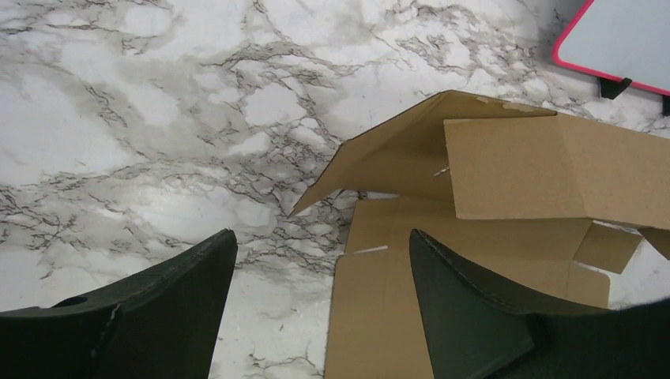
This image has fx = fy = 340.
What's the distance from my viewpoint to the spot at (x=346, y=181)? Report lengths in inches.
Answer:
Approx. 12.6 in.
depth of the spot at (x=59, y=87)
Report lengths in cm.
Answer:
Approx. 26.7 cm.
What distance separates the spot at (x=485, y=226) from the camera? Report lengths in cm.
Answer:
Approx. 35.8 cm.
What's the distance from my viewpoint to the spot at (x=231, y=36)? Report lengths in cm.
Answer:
Approx. 31.3 cm.
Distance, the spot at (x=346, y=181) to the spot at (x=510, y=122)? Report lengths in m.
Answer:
Approx. 0.156 m.
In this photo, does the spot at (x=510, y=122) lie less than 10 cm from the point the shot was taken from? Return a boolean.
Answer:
False
